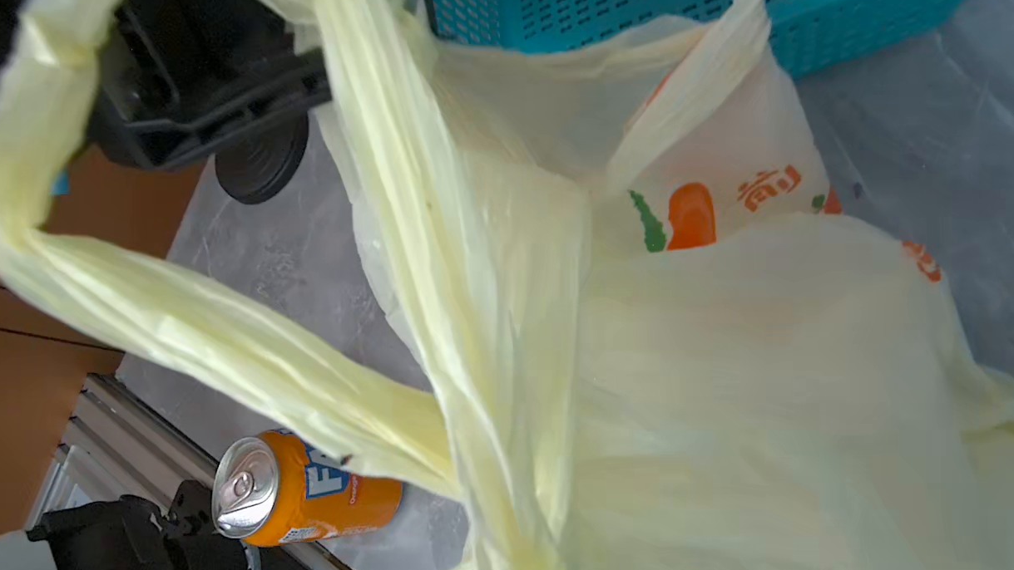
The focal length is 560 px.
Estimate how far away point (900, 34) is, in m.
0.335
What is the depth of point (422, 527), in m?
0.408
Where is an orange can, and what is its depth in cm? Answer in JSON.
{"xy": [289, 497], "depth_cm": 32.4}
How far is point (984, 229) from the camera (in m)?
0.307
